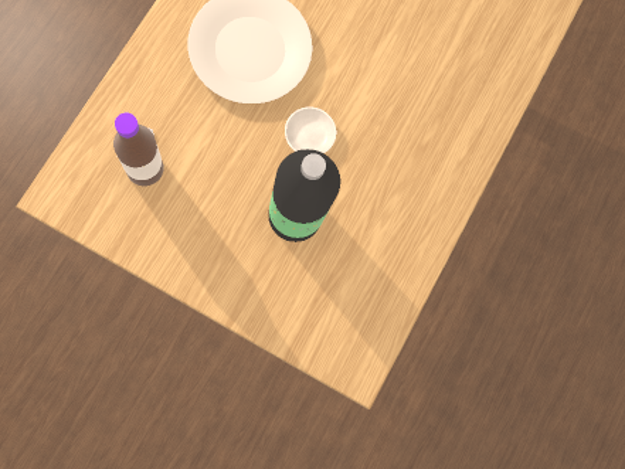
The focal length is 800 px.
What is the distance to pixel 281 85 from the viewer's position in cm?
132.0

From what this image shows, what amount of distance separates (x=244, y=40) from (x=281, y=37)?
63mm

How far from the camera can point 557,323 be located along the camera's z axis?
6.750ft

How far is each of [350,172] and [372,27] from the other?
0.862 ft

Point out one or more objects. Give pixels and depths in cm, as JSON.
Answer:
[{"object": "plate", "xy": [250, 46], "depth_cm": 133.9}, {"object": "bowl", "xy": [311, 129], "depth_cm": 132.3}, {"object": "bottle", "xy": [138, 150], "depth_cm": 112.5}]

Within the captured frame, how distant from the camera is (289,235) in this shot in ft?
4.084

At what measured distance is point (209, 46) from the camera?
52.27 inches

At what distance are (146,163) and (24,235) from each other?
93.1cm

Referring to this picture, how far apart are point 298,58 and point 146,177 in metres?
0.327

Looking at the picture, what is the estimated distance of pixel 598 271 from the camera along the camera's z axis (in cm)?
209.3

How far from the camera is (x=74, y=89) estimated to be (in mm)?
2045

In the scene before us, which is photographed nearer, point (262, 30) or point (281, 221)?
point (281, 221)

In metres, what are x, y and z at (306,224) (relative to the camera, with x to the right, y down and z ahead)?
(-0.008, -0.014, 1.147)

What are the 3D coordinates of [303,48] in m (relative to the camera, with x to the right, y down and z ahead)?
(-0.014, -0.312, 1.333)

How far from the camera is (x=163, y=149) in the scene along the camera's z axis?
1297 millimetres

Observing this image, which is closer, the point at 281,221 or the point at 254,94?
the point at 281,221

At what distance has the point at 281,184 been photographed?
3.460 feet
